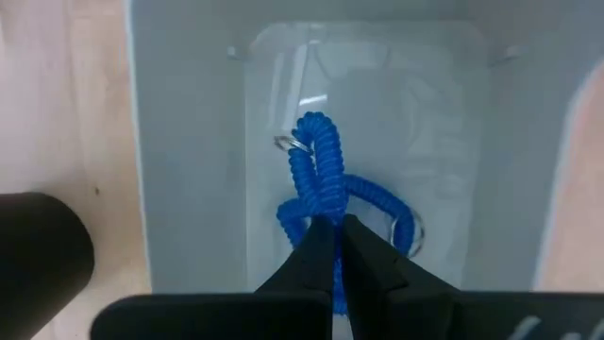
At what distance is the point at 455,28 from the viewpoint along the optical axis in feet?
0.476

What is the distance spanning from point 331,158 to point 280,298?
85mm

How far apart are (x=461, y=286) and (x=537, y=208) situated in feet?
0.187

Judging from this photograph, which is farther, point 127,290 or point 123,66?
point 127,290

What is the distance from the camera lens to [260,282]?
0.614 ft

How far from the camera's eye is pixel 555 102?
5.74 inches

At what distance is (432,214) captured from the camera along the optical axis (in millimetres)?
164

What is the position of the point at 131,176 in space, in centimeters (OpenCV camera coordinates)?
(-10.9, 0.2, 19.2)

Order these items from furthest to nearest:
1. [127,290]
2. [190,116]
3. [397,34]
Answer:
[127,290], [397,34], [190,116]

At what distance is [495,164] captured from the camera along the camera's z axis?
15.4 cm

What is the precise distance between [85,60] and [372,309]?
21.2 centimetres

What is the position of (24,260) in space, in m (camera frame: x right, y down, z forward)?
(-0.145, 0.045, 0.157)

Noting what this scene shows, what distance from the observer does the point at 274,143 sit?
0.170 metres

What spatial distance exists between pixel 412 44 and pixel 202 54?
0.100m

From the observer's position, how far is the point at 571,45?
0.141 meters

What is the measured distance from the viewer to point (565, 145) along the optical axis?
14.8cm

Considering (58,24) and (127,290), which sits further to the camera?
(127,290)
